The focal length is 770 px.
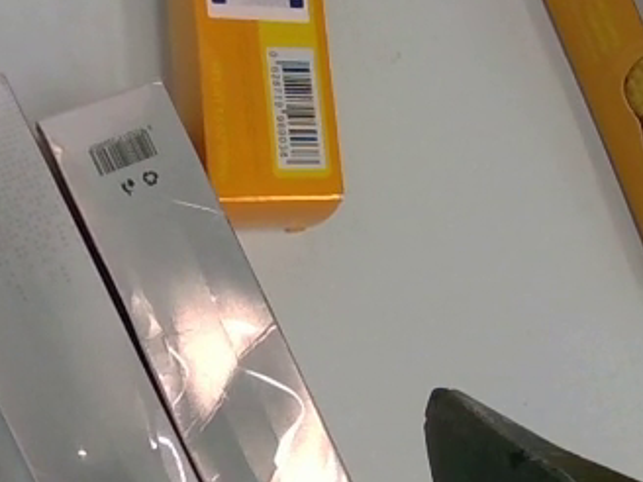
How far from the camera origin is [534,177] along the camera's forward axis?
0.346m

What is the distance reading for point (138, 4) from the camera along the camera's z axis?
294 millimetres

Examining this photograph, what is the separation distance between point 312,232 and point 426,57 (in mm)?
95

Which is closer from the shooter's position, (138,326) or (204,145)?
(138,326)

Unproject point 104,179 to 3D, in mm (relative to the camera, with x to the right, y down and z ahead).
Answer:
(-62, -18, 215)

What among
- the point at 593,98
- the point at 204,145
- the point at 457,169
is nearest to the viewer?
the point at 204,145

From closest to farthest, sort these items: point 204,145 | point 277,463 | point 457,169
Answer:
point 277,463, point 204,145, point 457,169

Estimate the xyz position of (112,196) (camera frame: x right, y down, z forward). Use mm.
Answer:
(-59, -13, 214)

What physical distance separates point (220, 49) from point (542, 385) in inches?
7.31

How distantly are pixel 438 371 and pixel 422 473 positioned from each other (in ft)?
0.132

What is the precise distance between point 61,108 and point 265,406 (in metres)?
0.135

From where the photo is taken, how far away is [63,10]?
281mm

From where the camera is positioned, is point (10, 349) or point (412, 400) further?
point (412, 400)

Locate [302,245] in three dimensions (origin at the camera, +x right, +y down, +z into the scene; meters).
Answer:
(-0.008, 0.002, 0.297)

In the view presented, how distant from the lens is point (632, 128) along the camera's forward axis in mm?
349

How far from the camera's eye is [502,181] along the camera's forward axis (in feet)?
1.114

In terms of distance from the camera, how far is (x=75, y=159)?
213mm

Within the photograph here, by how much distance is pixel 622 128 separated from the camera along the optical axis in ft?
1.158

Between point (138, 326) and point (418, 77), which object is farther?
point (418, 77)

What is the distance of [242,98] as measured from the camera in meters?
0.258

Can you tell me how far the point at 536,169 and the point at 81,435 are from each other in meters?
0.232

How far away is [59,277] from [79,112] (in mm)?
49

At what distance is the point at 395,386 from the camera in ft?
0.979
